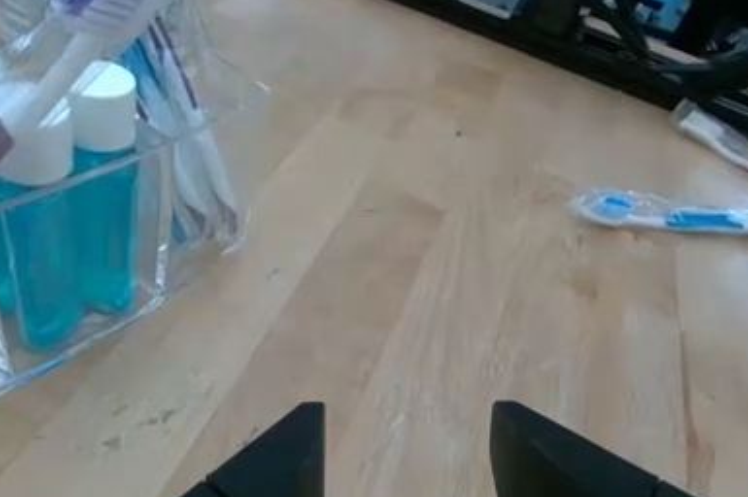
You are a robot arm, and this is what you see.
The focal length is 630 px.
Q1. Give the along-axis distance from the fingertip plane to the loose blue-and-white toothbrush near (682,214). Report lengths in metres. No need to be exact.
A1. 0.31 m or so.

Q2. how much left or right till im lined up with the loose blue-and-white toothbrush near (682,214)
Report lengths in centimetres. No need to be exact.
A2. Maybe 21 cm to the right.

